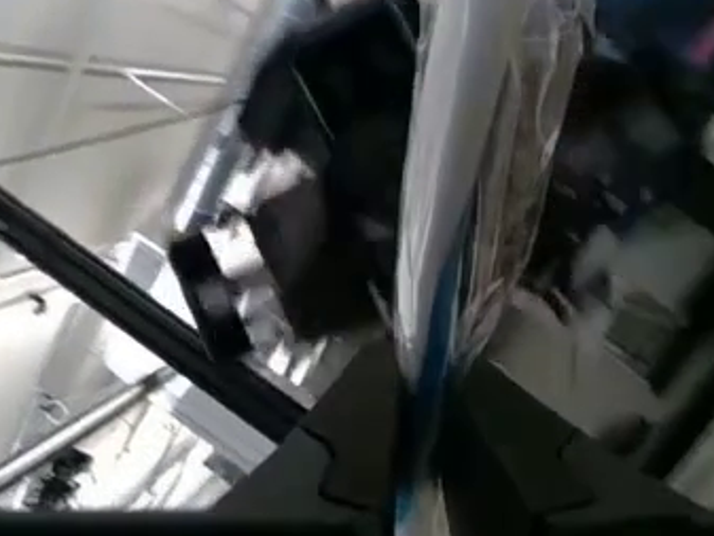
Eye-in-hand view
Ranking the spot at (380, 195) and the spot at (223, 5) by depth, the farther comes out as the spot at (223, 5).
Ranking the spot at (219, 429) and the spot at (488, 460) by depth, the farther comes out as the spot at (219, 429).
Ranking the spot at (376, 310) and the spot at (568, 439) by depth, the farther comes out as the spot at (376, 310).
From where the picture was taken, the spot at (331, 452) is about 6.9 cm away.
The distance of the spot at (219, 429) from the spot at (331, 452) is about 468.8 cm.
